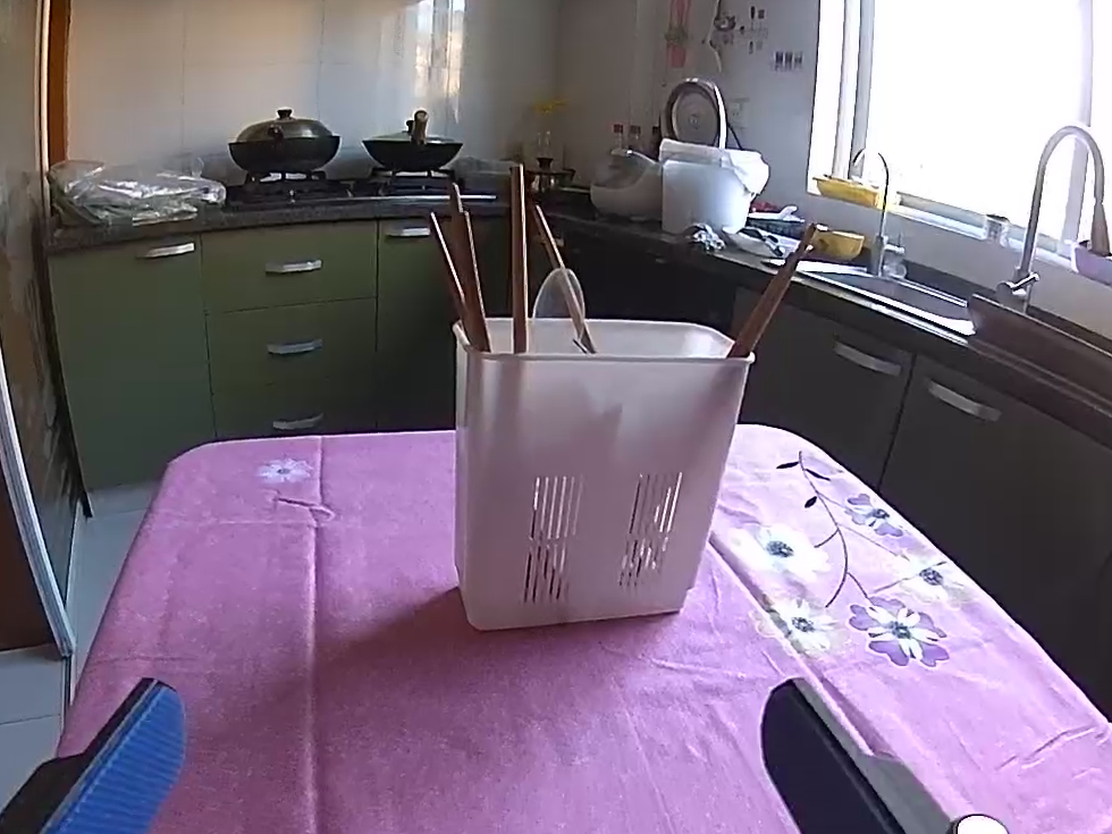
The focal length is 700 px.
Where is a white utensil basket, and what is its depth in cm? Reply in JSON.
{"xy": [588, 458], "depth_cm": 32.8}
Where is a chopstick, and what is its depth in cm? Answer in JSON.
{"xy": [758, 320], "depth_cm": 30.8}
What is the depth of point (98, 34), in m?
1.562
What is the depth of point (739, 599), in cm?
40.5
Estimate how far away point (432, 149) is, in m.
1.867
